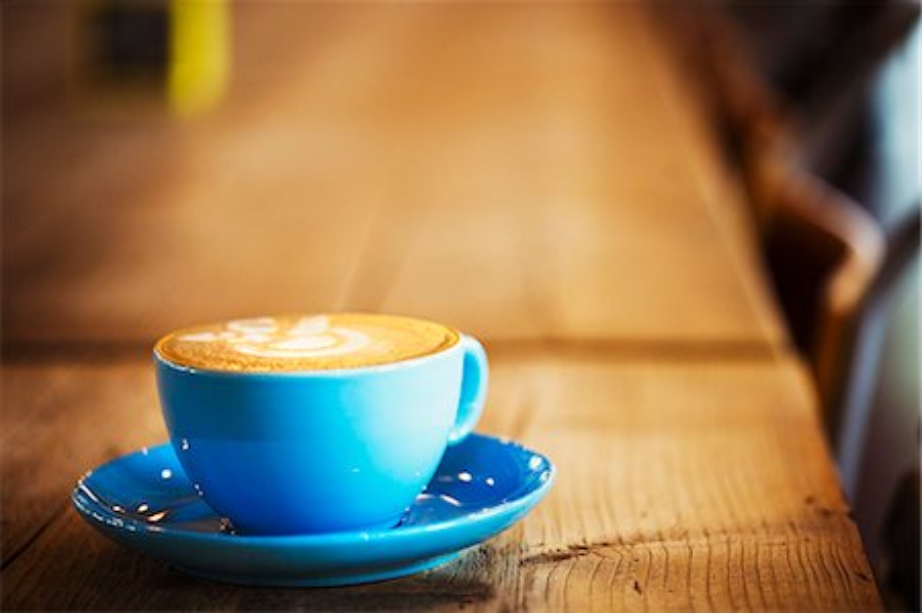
(1) Please, the length of the blue saucer at (x=330, y=558)? Tell me briefly.
Solution: It measures roughly 141 mm.
(2) What is the real-world size of the coffee foam at (x=304, y=343) at its longest? Tell me briefly.
Solution: Best guess, 95 mm.
